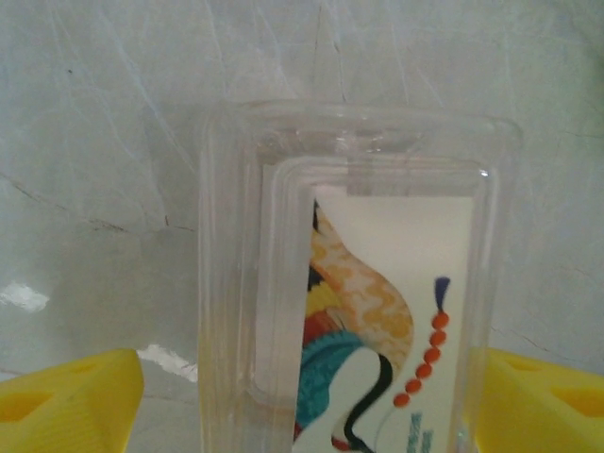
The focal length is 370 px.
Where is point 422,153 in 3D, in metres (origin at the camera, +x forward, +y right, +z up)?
(0.118, 0.040, 0.024)

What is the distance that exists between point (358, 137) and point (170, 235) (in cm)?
6.2

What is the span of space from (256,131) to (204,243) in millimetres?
36

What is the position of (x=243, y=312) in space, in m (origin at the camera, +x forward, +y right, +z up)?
(0.115, -0.016, -0.026)

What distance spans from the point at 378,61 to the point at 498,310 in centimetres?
10.1

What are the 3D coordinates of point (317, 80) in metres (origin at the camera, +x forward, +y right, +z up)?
(0.106, 0.006, 0.042)

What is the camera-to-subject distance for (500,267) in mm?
136

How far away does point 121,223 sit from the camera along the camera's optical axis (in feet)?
0.332

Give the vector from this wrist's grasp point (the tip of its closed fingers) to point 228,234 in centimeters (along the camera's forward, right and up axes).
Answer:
(1.6, -2.1, 3.3)

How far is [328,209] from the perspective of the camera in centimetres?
5.4

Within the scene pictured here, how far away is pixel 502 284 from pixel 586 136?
61 millimetres

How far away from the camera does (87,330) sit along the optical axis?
0.345 ft

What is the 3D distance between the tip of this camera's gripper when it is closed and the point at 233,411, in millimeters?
44

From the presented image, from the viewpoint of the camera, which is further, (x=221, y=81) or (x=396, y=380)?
(x=221, y=81)

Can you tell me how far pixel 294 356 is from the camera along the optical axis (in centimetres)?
5.7

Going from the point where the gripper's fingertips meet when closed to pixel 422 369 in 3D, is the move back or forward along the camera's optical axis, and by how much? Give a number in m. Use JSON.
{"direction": "back", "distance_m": 0.032}

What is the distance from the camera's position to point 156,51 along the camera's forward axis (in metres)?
0.095

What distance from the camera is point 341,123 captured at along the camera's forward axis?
0.110m

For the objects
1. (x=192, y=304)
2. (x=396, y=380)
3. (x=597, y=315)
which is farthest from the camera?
(x=597, y=315)

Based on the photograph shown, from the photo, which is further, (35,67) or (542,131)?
(542,131)

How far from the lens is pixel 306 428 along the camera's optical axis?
60mm

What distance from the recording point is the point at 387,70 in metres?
0.110

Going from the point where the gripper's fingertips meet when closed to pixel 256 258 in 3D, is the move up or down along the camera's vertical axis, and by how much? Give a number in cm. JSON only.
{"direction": "up", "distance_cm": 2.6}

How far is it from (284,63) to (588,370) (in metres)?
0.177

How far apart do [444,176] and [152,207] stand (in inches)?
3.60

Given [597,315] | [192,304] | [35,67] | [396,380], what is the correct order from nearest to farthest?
[396,380] → [35,67] → [192,304] → [597,315]

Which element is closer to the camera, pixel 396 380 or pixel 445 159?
pixel 396 380
